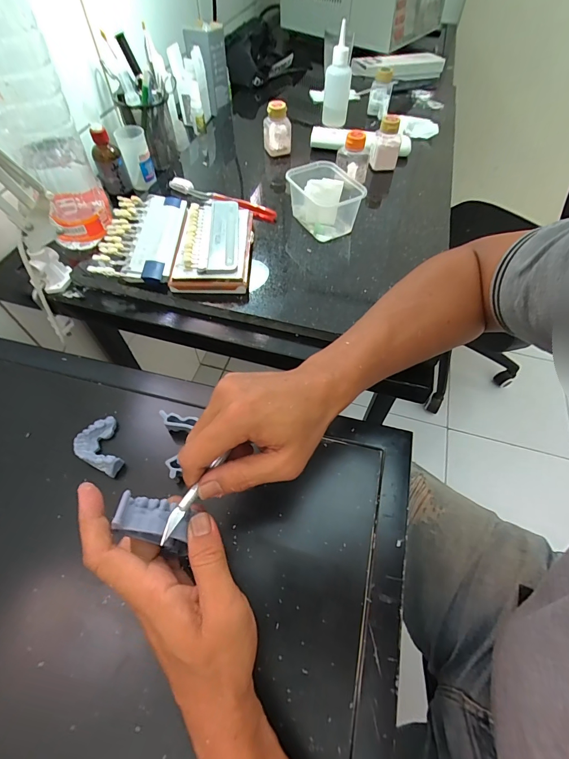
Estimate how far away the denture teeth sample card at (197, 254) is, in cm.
46.5
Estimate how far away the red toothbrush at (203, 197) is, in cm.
53.3
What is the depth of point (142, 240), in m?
0.46
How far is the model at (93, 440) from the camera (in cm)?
38.8
